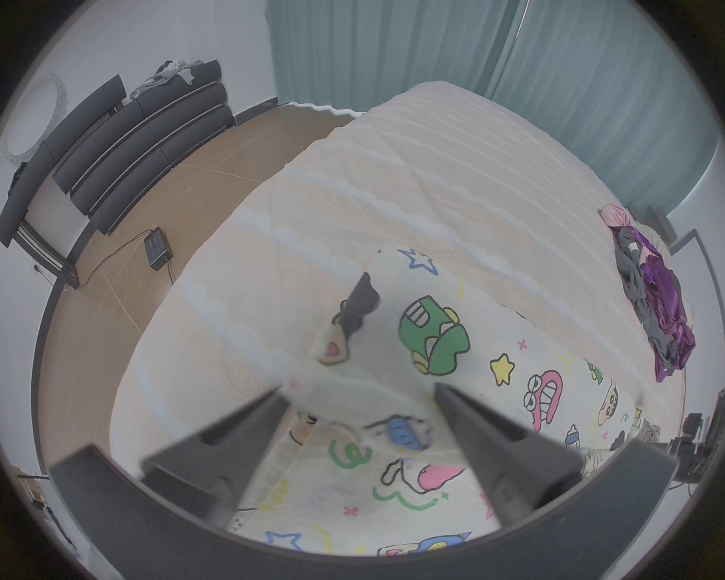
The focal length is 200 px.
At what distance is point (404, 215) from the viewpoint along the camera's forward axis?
0.163 m

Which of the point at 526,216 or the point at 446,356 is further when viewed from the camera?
the point at 526,216

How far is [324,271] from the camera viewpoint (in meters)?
0.133

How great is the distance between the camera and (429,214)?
6.58 inches

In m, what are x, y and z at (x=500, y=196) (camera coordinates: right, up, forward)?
(0.172, 0.116, 0.196)

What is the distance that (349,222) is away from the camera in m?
0.155

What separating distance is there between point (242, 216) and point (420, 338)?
0.176 m

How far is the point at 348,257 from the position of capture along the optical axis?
140mm

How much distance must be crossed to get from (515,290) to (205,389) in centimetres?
24.1

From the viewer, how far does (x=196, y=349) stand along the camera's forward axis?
10.2 cm

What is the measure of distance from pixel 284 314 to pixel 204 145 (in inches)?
66.77

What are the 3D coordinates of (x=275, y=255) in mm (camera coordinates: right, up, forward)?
(-64, 26, 136)

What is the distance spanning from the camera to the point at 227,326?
11.1 centimetres

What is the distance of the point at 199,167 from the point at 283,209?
1292 mm

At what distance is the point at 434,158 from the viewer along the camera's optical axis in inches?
8.43

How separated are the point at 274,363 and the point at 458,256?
6.09 inches

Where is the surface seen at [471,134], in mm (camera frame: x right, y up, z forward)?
(210, 297, 281)

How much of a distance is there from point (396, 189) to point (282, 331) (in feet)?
0.534

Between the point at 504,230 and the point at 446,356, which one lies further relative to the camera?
the point at 504,230

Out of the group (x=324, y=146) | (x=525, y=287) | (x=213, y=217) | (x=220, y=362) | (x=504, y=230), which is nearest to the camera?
(x=220, y=362)

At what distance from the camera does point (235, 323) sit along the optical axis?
4.41 inches

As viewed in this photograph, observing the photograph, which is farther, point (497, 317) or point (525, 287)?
point (525, 287)

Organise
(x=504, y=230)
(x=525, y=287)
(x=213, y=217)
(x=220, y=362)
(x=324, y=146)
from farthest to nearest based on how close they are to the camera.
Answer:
(x=213, y=217)
(x=324, y=146)
(x=504, y=230)
(x=525, y=287)
(x=220, y=362)
